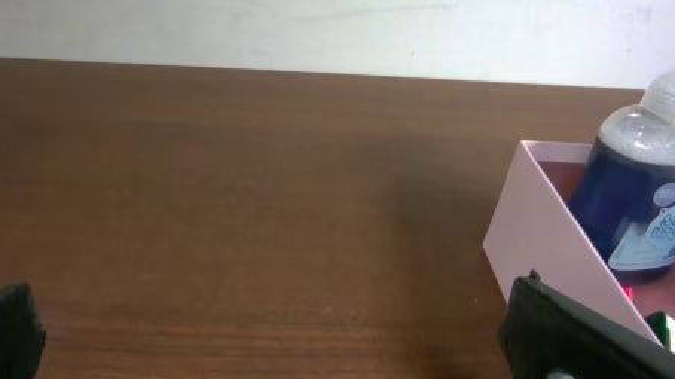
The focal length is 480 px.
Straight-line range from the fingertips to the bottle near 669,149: 26.3 cm.
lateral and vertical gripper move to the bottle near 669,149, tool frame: 20.8 cm to the right, 4.5 cm down.
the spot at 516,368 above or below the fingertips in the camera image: Below.
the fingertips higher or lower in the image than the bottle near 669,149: Lower.
